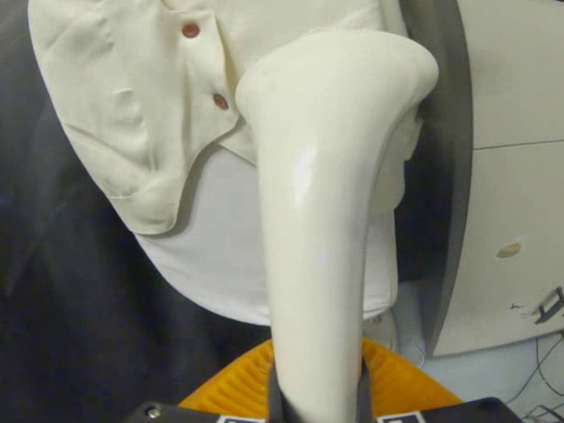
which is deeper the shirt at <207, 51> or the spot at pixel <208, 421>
shirt at <207, 51>
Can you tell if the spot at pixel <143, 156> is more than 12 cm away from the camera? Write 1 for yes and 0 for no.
1
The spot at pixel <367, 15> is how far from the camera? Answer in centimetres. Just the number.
14.8
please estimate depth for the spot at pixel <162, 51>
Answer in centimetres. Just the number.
19.3
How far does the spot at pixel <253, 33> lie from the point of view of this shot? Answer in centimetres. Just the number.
17.6
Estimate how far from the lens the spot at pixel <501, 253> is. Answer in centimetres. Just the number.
27.9
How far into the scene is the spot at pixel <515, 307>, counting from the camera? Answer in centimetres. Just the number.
39.1
